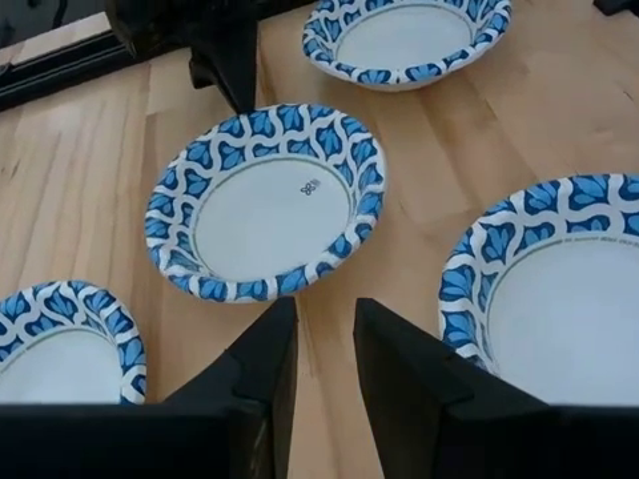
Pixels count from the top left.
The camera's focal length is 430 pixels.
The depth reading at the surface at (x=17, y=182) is forty-six centimetres.
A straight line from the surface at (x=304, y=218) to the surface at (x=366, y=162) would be six centimetres long.
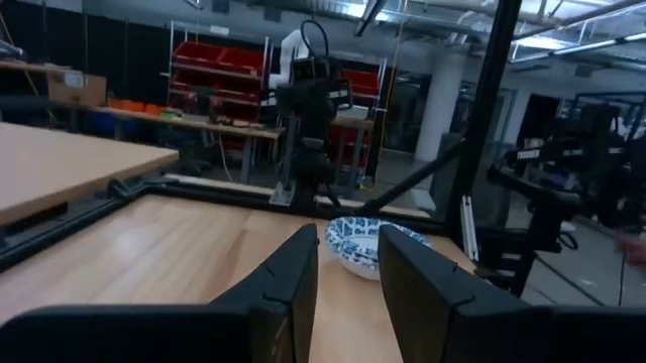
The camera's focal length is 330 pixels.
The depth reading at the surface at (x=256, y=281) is seven centimetres.
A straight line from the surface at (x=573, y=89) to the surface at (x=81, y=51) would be six hundred twenty-eight centimetres long.
